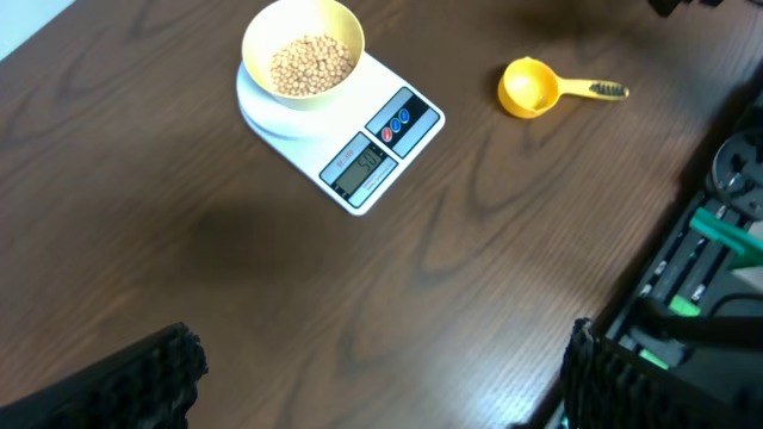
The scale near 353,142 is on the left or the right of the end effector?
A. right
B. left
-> B.
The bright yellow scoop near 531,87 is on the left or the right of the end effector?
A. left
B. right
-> B.
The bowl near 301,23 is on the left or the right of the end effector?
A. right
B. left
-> B.
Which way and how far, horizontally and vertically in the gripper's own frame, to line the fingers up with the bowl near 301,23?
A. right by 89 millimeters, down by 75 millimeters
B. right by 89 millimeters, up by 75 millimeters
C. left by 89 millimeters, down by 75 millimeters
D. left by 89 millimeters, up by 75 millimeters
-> D.
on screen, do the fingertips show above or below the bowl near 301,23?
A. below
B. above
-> A.
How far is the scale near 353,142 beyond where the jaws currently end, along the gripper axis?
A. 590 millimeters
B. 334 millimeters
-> B.
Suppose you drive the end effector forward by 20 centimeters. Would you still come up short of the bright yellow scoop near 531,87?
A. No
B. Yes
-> B.
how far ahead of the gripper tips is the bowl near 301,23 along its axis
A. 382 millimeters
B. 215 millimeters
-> A.
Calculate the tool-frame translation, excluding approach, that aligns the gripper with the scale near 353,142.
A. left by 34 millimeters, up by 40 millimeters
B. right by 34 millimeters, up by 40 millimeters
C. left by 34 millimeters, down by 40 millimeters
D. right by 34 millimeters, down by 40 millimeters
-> C.
